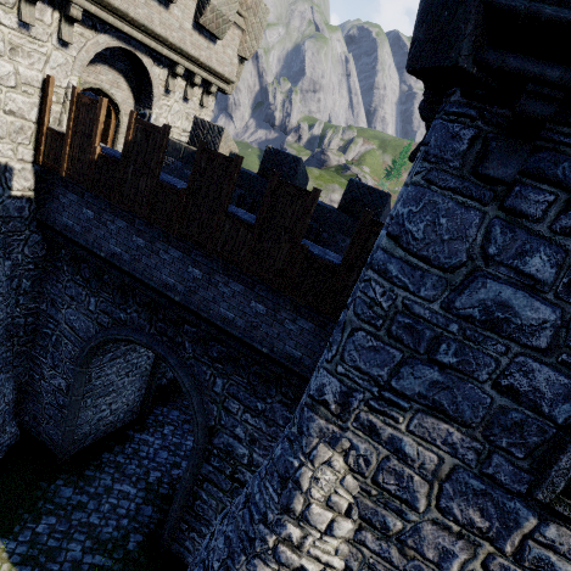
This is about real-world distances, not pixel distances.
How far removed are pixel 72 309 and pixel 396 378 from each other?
11.0 m

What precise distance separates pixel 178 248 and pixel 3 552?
33.1 feet

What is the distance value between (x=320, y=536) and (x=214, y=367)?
5.49 metres

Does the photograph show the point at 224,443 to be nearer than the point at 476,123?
No

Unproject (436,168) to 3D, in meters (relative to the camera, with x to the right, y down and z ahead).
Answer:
(1.71, -1.31, 4.64)

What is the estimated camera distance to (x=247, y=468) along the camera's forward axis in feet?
33.8

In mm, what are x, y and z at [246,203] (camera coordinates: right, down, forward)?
(-1285, -2559, 12821)

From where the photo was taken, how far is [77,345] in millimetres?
12417

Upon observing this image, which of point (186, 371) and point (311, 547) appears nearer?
point (311, 547)

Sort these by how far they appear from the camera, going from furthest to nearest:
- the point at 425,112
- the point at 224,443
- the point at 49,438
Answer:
the point at 49,438, the point at 224,443, the point at 425,112

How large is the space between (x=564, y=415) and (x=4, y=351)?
581 inches

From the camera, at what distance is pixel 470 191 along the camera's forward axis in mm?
4496

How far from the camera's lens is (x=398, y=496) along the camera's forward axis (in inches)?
206

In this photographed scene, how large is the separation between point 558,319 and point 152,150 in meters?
8.59

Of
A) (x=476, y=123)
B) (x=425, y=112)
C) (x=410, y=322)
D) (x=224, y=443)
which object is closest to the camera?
(x=476, y=123)

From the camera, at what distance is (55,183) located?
36.3 ft

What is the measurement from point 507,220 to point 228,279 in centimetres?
614

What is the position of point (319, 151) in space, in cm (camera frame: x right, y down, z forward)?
(636, -2528, 7783)

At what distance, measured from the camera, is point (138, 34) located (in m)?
11.8

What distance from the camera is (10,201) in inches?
427

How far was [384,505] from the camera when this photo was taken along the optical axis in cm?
535

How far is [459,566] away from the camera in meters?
5.02

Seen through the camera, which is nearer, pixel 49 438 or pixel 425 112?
pixel 425 112
